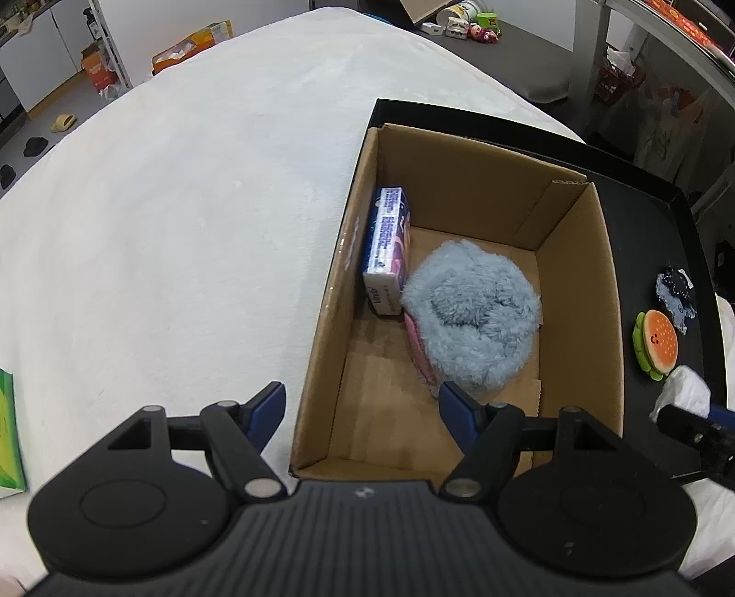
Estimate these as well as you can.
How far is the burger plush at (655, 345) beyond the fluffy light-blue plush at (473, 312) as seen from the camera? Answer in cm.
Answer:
3.2cm.
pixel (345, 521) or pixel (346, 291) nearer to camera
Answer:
Pixel (345, 521).
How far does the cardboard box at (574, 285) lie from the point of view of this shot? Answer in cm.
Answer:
19.0cm.
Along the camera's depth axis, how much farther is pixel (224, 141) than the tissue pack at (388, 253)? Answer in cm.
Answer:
13.1cm.
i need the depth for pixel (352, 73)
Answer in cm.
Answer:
37.6cm.
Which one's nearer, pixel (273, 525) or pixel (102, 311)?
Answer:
Pixel (273, 525).
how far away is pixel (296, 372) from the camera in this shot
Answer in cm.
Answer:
22.4cm.
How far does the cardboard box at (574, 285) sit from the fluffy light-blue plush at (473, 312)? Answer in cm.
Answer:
8.0cm.
